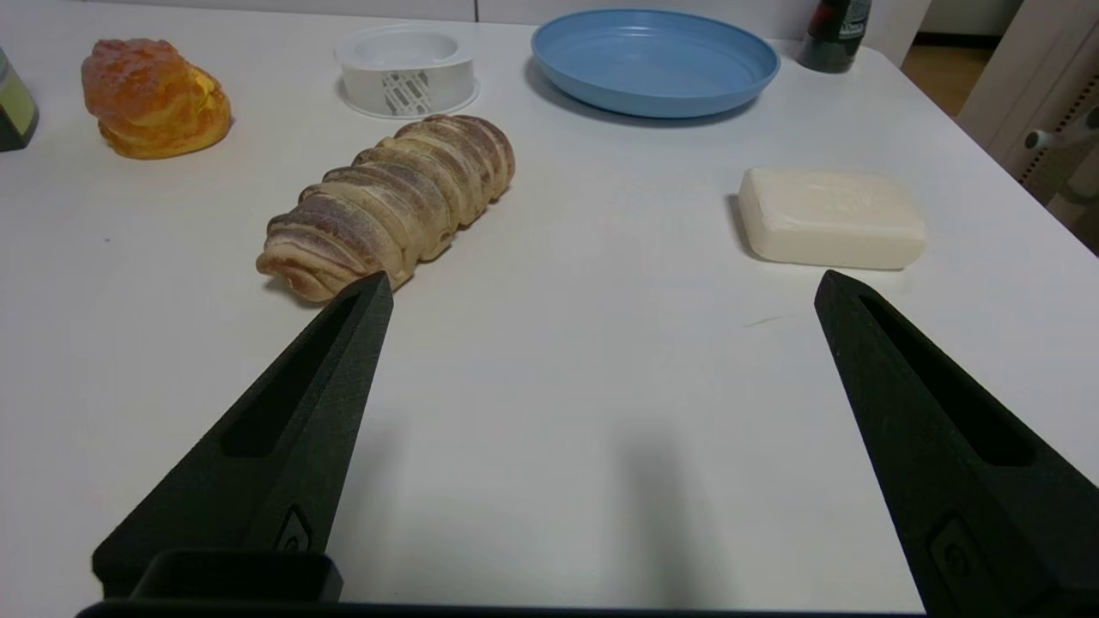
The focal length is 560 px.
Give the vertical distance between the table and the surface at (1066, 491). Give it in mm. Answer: Approximately 123 mm
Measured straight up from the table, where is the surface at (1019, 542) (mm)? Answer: Approximately 123 mm
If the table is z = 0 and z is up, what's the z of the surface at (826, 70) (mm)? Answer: Approximately 0 mm
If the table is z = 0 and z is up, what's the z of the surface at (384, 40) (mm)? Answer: Approximately 29 mm
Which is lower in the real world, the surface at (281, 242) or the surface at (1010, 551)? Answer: The surface at (281, 242)
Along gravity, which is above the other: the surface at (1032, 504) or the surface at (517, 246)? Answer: The surface at (1032, 504)
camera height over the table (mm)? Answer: Approximately 182 mm
